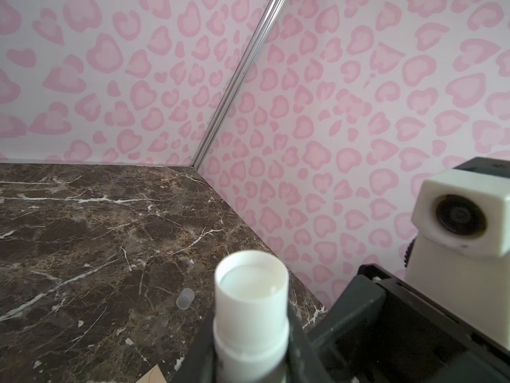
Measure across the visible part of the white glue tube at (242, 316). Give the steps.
Physical size ≈ 2.2 cm
Edge pixels: (214, 316), (287, 316)
Apparent size = 287 − 214 = 73 px
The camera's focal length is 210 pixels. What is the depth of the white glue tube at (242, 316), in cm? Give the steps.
Distance = focal length × physical size / apparent size = 210 × 2.2 / 73 = 6.3 cm
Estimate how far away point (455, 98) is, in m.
0.523
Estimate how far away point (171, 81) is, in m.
0.608
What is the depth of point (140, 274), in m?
0.392
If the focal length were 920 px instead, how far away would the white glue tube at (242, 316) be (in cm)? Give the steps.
Distance = focal length × physical size / apparent size = 920 × 2.2 / 73 = 27.7 cm
